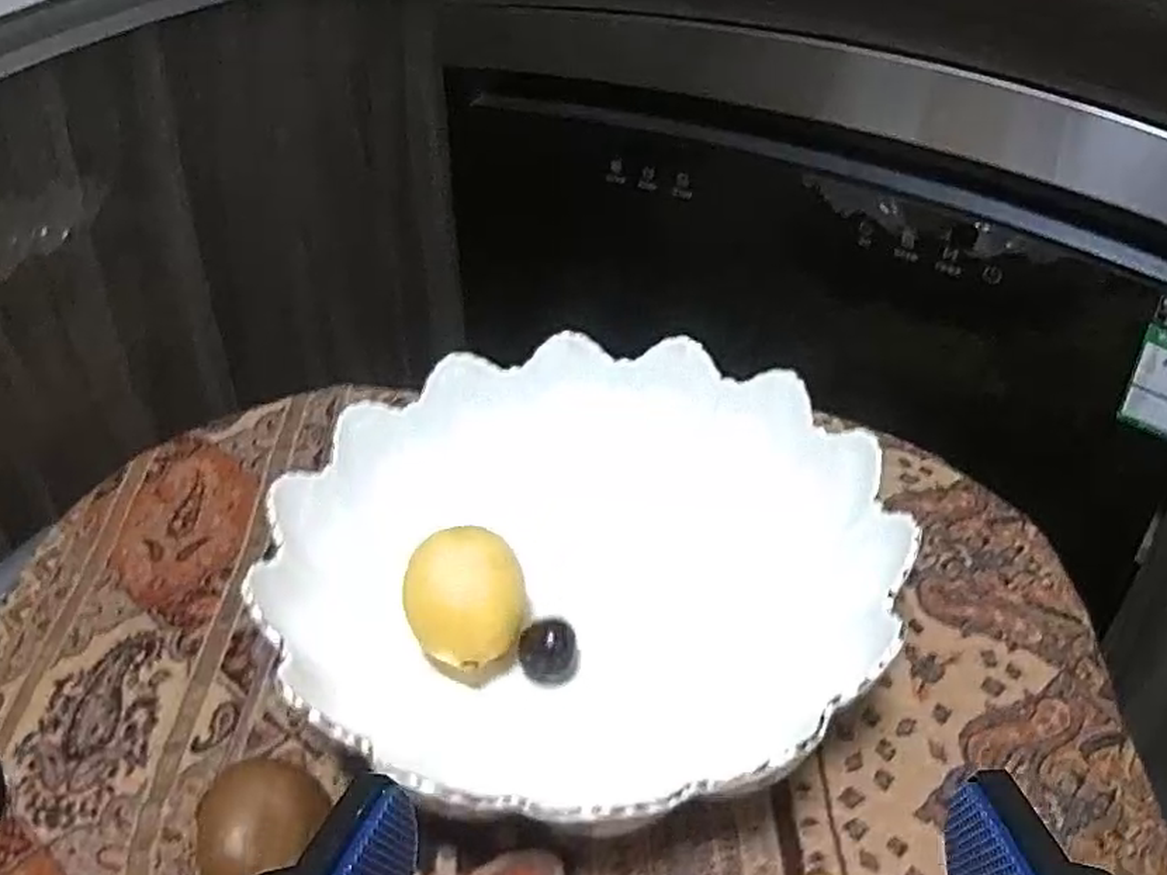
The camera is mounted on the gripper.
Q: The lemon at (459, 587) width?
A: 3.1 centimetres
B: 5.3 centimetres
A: B
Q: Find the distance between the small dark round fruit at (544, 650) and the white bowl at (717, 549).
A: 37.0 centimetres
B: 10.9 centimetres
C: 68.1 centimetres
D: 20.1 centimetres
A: B
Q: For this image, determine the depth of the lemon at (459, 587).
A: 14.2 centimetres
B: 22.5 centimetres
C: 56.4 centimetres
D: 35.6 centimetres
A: D
